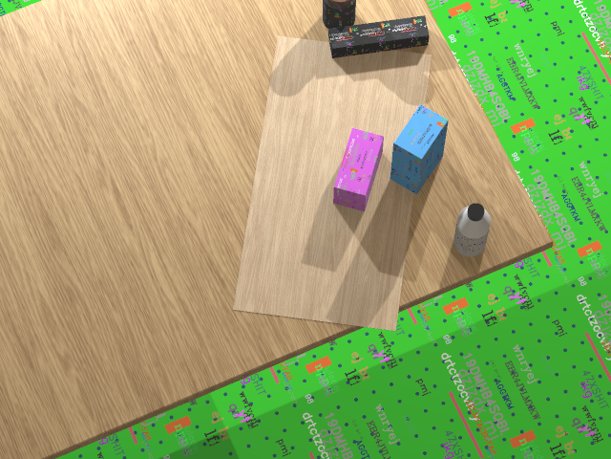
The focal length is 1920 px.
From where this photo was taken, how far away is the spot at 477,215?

3.41 m

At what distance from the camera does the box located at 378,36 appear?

3.66 m

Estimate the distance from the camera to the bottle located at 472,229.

3.44 m

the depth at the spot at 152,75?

3.68 m

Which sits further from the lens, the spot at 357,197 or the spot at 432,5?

the spot at 432,5

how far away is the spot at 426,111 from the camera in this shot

3.47 m

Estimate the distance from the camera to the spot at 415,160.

3.45 m

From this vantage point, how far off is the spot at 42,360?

3.46 m

